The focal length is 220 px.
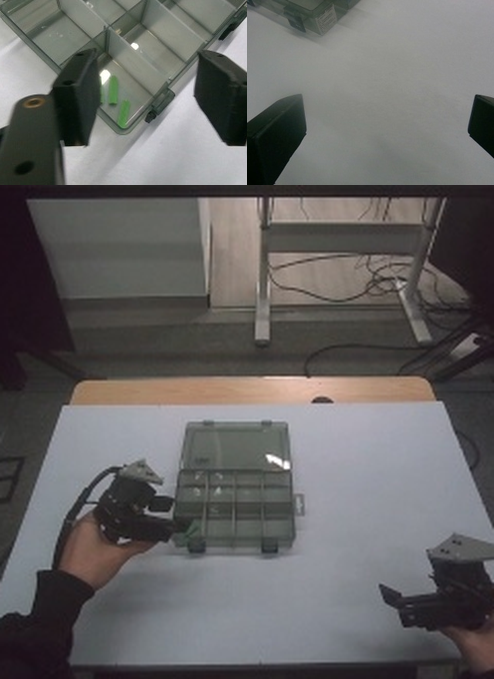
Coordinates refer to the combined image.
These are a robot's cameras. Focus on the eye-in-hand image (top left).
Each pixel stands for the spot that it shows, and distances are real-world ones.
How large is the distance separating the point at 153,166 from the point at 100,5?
0.162m

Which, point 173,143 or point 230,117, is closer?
point 230,117

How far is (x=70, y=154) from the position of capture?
17.3cm

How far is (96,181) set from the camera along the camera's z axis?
16.9 centimetres

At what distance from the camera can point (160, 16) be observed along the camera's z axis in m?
0.186

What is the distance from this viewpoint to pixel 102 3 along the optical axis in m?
0.218

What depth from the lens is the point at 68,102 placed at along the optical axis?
0.265ft

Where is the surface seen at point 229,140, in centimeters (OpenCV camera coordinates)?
(4.2, 1.9, 8.4)

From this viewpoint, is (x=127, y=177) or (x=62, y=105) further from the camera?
(x=127, y=177)

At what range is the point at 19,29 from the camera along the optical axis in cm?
15.6

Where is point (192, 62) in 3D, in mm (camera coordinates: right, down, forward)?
(54, -24, 166)

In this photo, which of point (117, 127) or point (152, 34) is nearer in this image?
point (117, 127)

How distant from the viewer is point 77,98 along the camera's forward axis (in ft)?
0.262

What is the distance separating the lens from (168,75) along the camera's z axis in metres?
0.202

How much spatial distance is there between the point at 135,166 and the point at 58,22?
0.149m

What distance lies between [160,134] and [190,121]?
3.0cm

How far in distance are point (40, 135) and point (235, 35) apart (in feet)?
0.754
